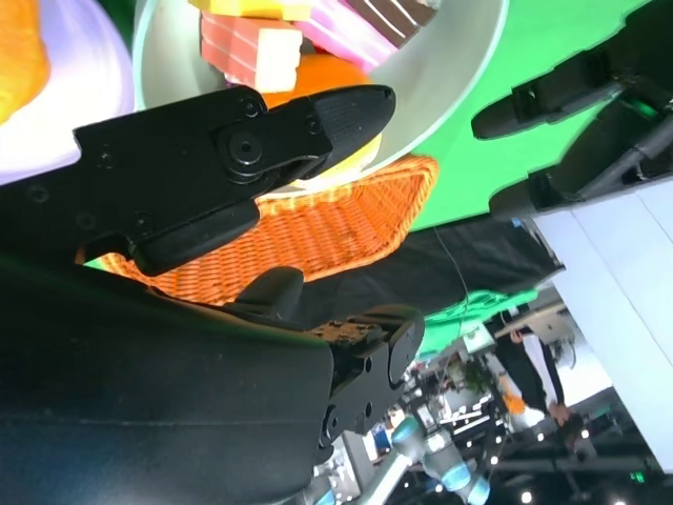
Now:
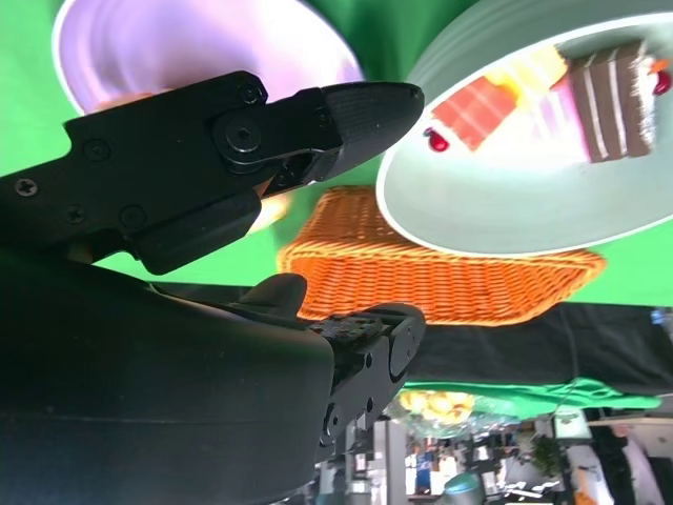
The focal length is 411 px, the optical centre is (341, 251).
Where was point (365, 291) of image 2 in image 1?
[230, 269]
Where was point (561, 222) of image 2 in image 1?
[384, 133]
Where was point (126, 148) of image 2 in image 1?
on the gripper
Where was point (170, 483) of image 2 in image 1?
on the gripper
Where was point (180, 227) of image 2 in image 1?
on the gripper
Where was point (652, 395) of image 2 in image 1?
[530, 287]
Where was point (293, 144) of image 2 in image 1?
on the gripper
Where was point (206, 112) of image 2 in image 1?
on the gripper
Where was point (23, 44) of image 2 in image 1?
out of view
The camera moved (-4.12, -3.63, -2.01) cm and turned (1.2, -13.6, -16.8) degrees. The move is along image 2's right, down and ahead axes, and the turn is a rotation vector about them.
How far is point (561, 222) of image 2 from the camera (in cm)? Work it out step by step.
In image 1: (384, 133)
Lens distortion: small
Without the rotation = (384, 133) rotated by (-1.2, 13.6, 16.8) degrees = (519, 168)
Shift in y = 168 − 222 = -54 px
Pixels from centre = 168 − 251 = -83 px
Depth = (focal length × move down − pixels from centre × move ahead) ÷ shift = (411 × (-3.63) − (-83) × (-2.01)) ÷ (-54) = (-1491.93 − 166.83) ÷ (-54) = -1658.76 ÷ (-54) = 30.7 cm
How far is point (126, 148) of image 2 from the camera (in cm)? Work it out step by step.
In image 1: it moves with the camera, so can't triangulate
Depth ≈ 6.8 cm
